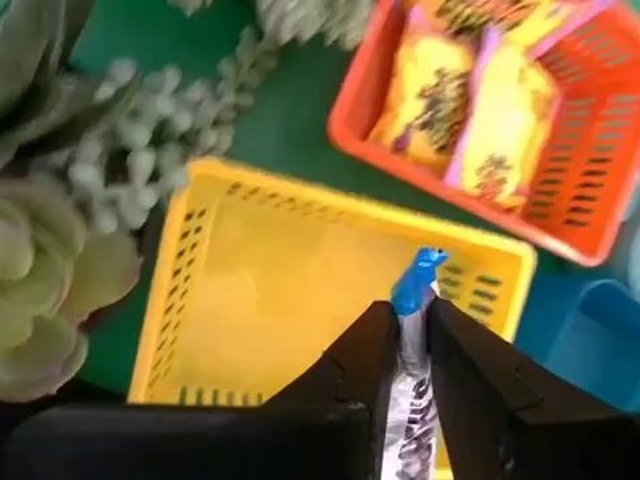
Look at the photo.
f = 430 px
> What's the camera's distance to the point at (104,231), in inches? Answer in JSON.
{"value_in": 5.3}
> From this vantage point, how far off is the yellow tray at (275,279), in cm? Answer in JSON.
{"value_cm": 21.4}
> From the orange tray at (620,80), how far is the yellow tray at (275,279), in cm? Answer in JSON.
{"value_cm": 20.9}
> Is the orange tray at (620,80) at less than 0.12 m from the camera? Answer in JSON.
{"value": false}
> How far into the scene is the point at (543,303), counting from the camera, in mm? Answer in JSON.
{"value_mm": 204}
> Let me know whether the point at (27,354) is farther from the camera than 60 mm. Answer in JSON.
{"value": true}
